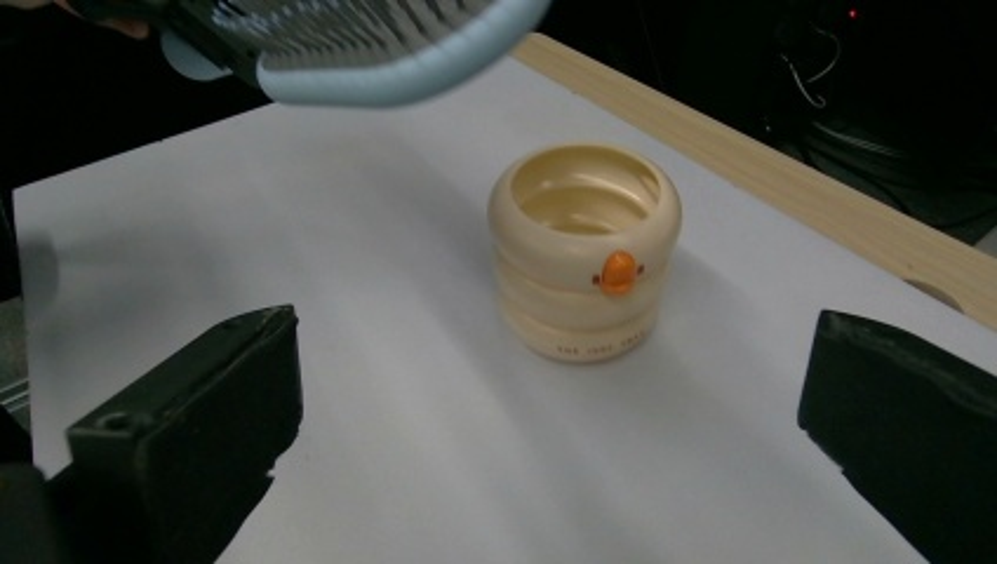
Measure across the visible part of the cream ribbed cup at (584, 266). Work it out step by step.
Actual size ≈ 12.7 cm
Opposite edges: (584, 144), (584, 363)
Size in pixels = 363 − 144 = 219 px
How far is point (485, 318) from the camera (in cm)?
33.8
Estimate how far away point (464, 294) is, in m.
0.35
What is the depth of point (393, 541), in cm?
24.9
